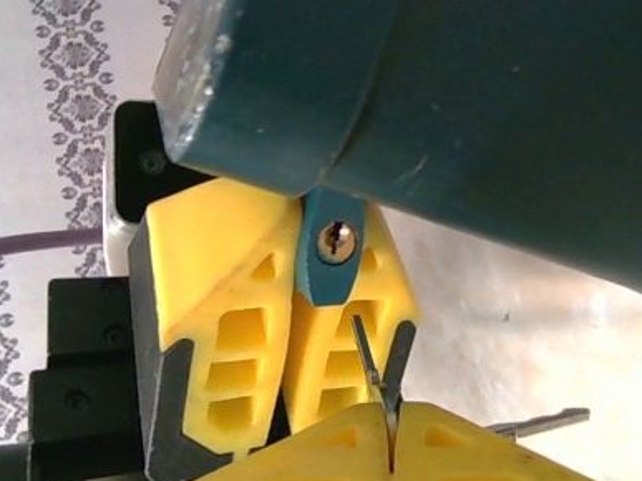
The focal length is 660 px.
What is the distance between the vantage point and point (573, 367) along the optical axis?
0.759 ft

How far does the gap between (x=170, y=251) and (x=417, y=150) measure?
0.255 feet

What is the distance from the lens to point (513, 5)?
65 mm

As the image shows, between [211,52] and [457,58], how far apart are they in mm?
25

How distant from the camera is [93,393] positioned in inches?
6.85

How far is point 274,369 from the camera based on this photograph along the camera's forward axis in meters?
0.141

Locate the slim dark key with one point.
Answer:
(375,372)

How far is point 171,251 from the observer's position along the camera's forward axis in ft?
0.444

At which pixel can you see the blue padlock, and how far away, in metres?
[334,257], 0.126 metres

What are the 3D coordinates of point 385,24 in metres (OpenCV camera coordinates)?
(0.006, -0.021, 0.062)

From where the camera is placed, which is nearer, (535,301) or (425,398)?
(535,301)

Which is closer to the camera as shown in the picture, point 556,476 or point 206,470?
point 556,476

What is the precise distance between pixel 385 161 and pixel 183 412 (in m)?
0.086

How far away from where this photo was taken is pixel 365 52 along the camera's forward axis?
63mm

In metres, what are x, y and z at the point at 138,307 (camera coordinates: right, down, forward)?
(-0.042, 0.015, 0.158)

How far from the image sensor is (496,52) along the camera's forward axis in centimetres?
6.7

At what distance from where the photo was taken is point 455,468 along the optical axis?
7.3cm

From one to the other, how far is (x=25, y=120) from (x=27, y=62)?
0.064 metres

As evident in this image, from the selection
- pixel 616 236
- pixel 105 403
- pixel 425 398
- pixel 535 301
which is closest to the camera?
pixel 616 236
